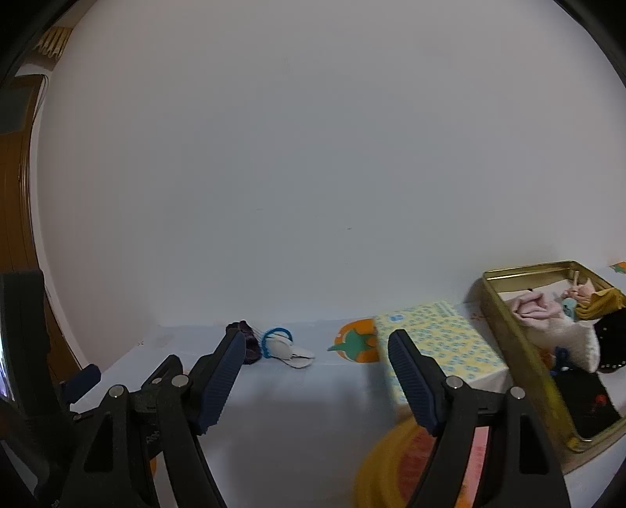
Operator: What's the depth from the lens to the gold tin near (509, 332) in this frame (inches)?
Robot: 6.6 in
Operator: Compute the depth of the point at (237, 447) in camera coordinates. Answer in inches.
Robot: 5.9 in
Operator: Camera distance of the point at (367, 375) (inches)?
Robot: 8.7 in
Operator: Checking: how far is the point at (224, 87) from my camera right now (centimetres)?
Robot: 25.3 cm
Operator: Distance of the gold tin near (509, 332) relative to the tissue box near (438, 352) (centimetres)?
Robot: 9.4 cm
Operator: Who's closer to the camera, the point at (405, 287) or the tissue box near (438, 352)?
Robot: the tissue box near (438, 352)
